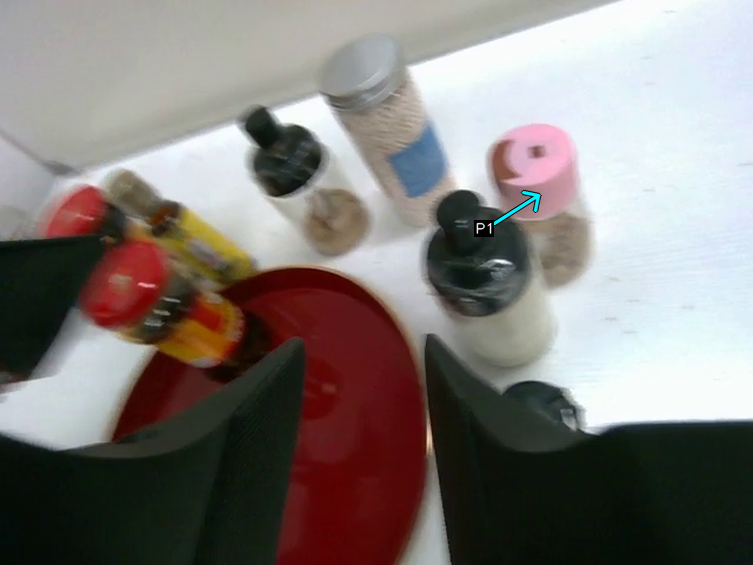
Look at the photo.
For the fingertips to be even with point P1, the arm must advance 4.9 inches.
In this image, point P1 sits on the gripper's right.
